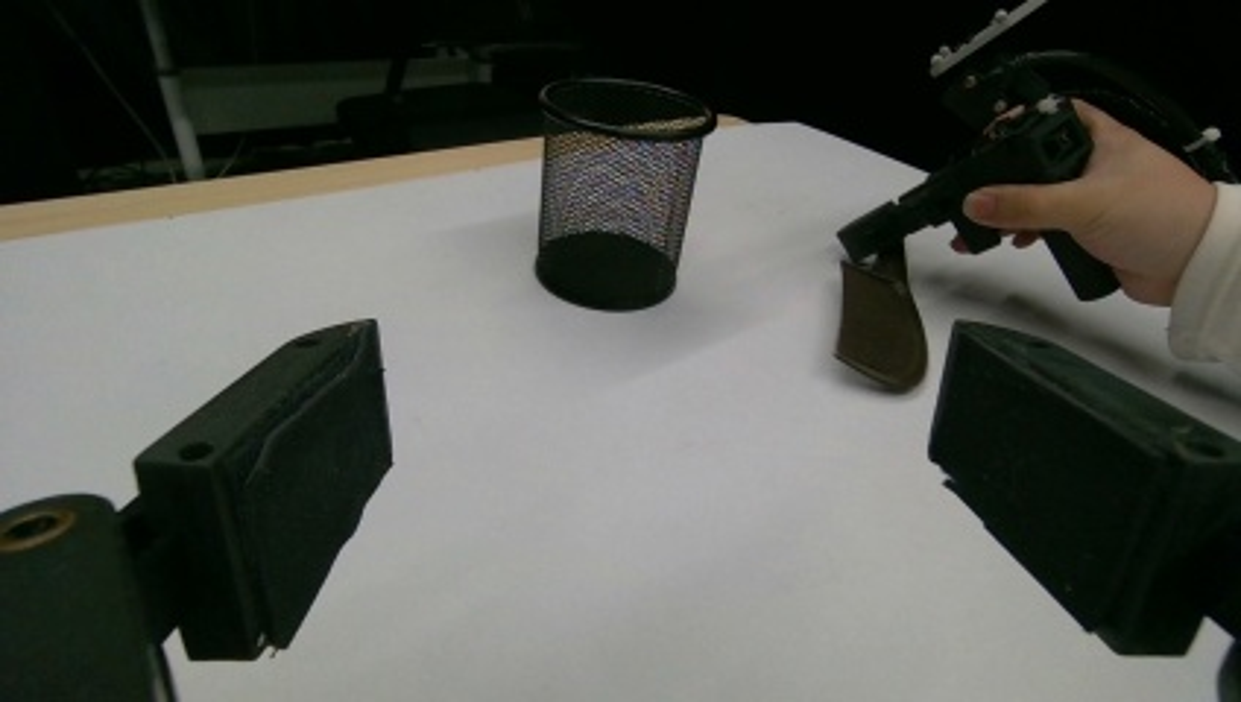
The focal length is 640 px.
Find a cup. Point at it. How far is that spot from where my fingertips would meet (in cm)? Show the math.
Where the fingertips would meet: pixel (676, 362), depth ≈ 11.2 cm
Cup: pixel (619, 226), depth ≈ 31.6 cm
Forward = object depth - fingertip depth = 31.6 - 11.2 = 20.4 cm
Right of the fingertips ≈ -1.0 cm
Down from the fingertips ≈ -6.4 cm
Straight-line distance = sqrt(forward^2 + right^2 + down^2) = sqrt(20.4^2 + (-1.0)^2 + (-6.4)^2) = 21.4 cm
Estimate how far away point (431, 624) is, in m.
0.192
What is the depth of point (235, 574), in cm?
6.3
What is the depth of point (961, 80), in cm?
33.8
